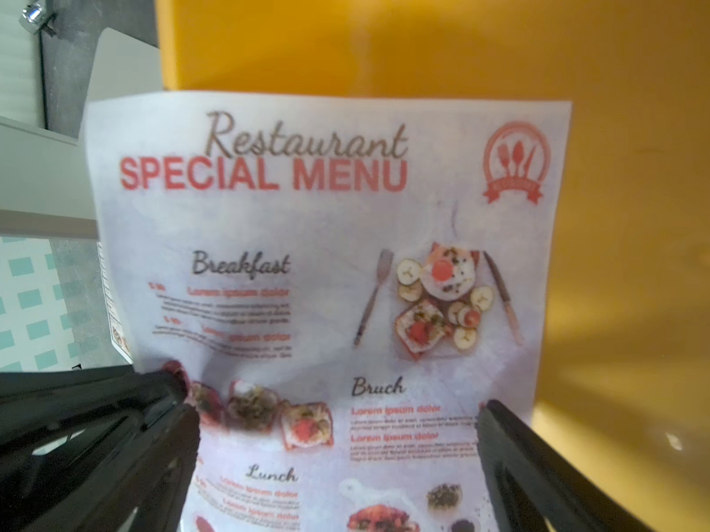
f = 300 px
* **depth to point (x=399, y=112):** 0.081 m
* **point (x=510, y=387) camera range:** 0.106 m
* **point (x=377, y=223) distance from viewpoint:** 0.088 m
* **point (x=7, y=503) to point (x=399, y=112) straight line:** 0.155 m
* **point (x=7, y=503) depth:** 0.083 m
